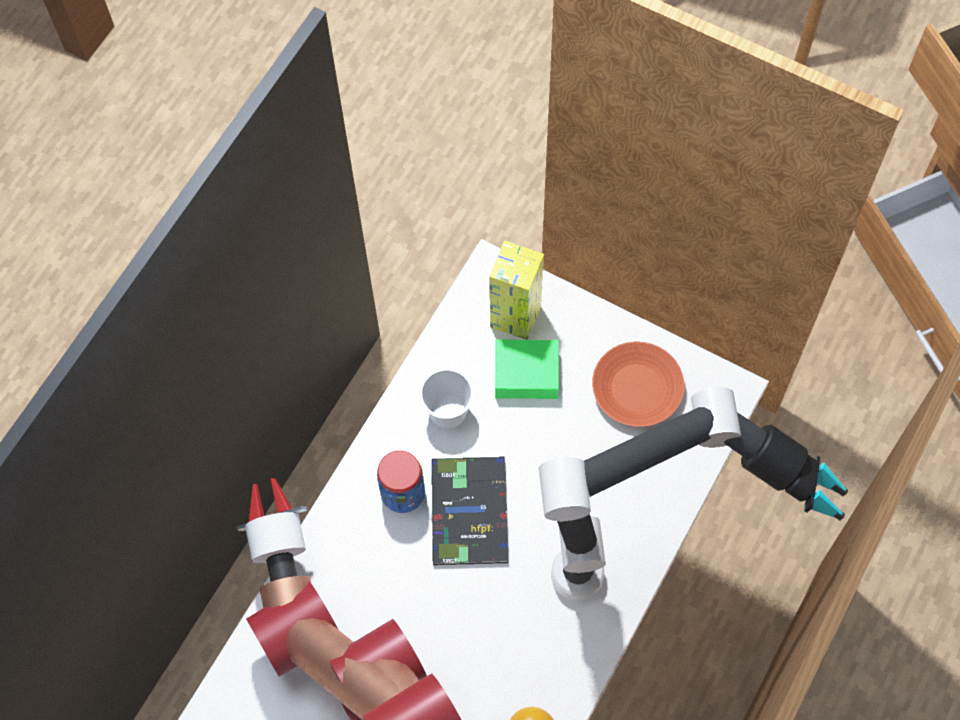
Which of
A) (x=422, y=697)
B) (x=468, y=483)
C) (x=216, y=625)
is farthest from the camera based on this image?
(x=216, y=625)

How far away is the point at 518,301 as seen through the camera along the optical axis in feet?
8.399

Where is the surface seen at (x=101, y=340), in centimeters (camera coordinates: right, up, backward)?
(-51.5, 2.7, -222.2)

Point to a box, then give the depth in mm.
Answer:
(526, 369), 2616 mm

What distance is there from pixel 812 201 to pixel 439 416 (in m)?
0.692

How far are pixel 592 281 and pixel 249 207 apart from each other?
3.282 feet

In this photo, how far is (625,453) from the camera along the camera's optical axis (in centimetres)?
217.1

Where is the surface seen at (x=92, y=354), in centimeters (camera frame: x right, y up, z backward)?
(-52.6, 0.7, -221.6)

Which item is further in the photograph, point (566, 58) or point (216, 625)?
point (216, 625)

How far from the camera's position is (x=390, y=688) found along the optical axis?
87.03 inches

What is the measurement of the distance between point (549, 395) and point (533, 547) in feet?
0.824

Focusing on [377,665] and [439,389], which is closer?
[377,665]

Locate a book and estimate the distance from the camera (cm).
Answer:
(469, 510), 255.3 cm

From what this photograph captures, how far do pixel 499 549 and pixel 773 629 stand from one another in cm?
89.0

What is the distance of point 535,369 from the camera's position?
261.6 cm

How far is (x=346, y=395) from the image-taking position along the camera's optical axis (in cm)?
340.1

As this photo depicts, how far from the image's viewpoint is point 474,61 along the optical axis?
3723 mm

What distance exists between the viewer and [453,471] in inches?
101.54

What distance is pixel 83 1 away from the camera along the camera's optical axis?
11.807 feet
